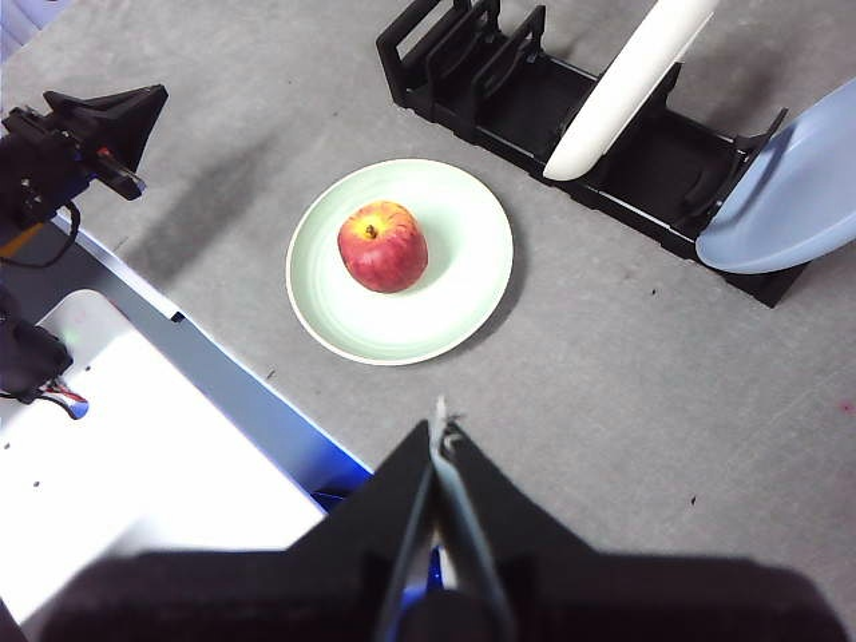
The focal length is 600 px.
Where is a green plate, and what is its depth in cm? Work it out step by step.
Pixel: (408, 327)
Endpoints: (286, 262), (511, 262)
Size in the image = 511 - 286 = 225 px
True size ≈ 19.9 cm
Distance from the camera = focal length · true size / size in the image = 600 · 19.9 / 225 = 53.1 cm
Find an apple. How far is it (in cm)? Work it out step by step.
Pixel: (381, 241)
Endpoints: (364, 207), (401, 289)
Size in the image = √((401 - 364)² + (289 - 207)²) = 90 px
True size ≈ 7.3 cm
Distance from the camera = focal length · true size / size in the image = 600 · 7.3 / 90 = 48.7 cm
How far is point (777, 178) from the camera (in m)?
0.498
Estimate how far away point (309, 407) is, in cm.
50.7
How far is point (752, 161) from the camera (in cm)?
47.9
